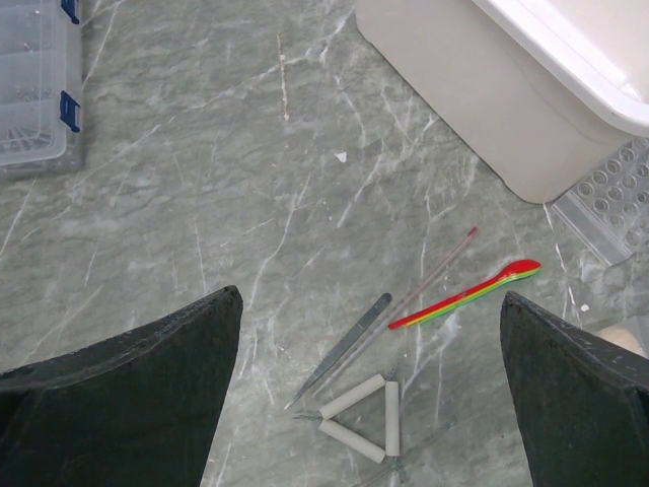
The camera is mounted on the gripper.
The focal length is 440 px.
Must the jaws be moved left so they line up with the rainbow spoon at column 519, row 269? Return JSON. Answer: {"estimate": false}
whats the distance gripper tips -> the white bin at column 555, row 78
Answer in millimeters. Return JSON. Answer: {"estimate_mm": 202}
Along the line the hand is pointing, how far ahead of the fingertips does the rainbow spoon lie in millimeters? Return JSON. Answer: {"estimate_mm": 148}
